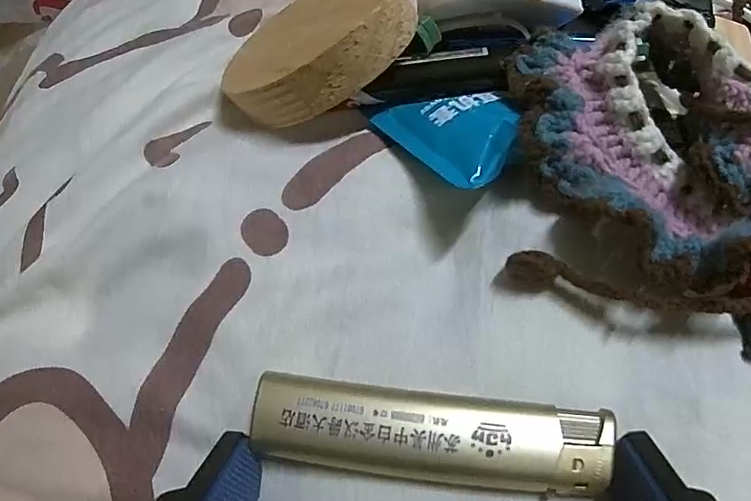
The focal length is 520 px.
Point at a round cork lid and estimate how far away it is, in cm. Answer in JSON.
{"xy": [323, 49], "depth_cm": 12.8}
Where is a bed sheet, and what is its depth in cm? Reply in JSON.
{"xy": [116, 196], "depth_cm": 14.0}
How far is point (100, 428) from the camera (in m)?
0.110
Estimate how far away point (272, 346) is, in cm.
12.2
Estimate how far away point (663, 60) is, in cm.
14.2
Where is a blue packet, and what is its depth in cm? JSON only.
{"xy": [453, 137], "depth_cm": 13.6}
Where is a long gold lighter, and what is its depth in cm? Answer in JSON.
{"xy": [432, 437], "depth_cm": 10.5}
